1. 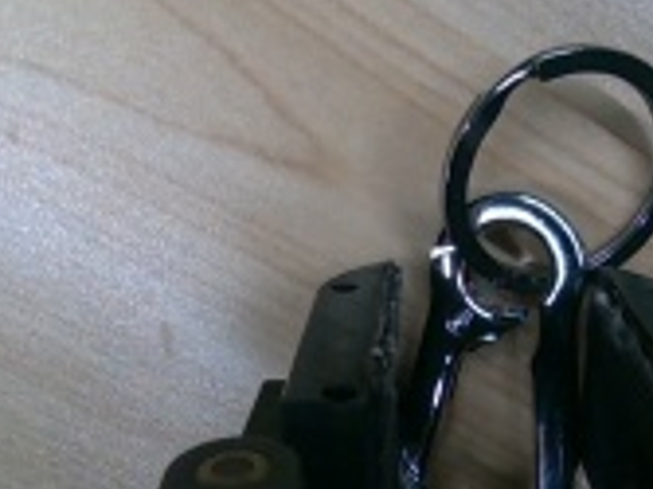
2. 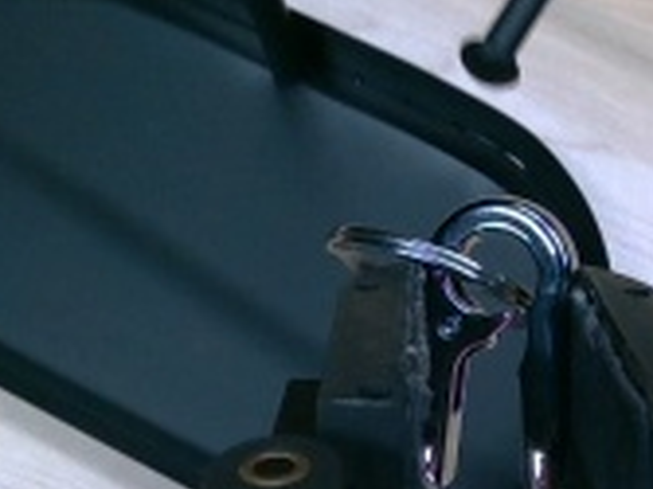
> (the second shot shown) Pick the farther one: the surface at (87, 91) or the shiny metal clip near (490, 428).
The surface at (87, 91)
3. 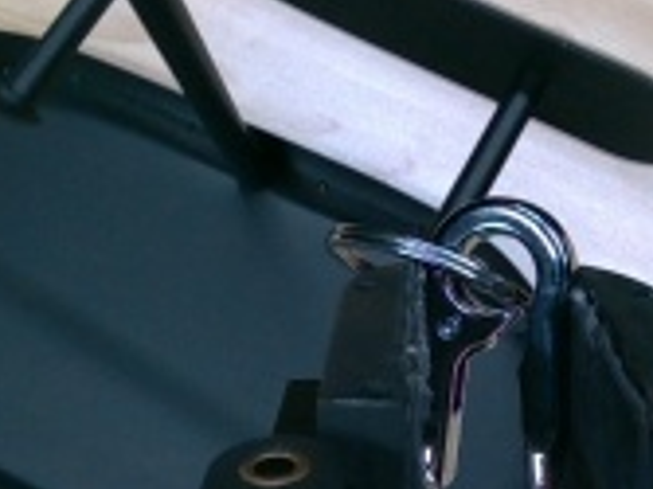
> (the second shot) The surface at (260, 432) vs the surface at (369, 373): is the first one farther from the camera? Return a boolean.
True
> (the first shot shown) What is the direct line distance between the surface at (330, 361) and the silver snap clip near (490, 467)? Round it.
About 1 inch
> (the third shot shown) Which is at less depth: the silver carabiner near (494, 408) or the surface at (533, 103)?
The surface at (533, 103)
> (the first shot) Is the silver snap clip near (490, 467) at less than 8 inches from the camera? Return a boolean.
True
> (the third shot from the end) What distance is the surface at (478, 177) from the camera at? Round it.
About 4 inches
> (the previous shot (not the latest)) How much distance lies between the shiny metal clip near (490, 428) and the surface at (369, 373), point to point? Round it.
About 8 inches
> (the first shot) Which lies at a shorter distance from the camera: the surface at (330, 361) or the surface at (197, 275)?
The surface at (330, 361)
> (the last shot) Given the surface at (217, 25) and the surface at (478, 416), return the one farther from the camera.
The surface at (217, 25)
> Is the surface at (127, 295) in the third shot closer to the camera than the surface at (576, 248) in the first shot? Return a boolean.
False
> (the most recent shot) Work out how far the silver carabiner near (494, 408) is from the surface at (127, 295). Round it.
About 5 inches
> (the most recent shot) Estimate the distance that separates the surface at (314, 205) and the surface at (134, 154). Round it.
About 3 inches
